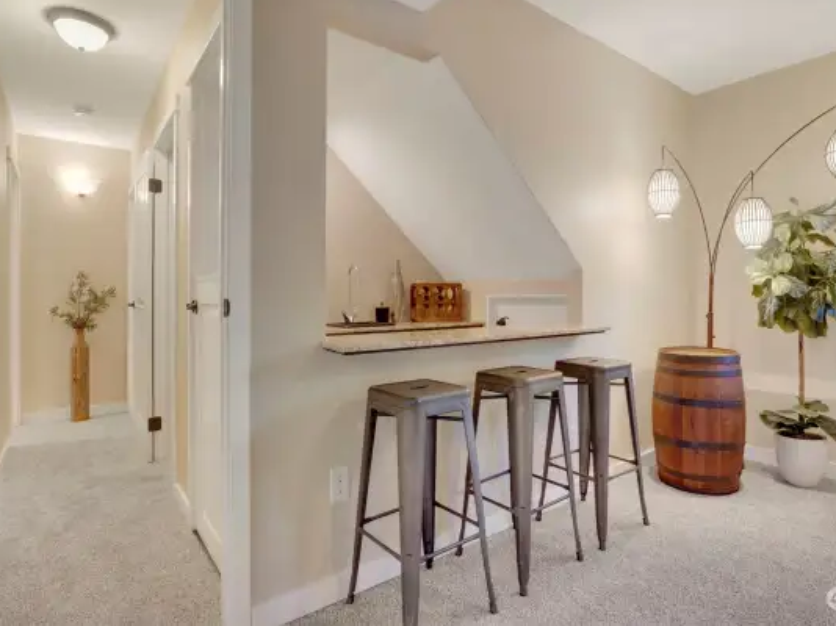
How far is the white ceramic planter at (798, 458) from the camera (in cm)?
278.3
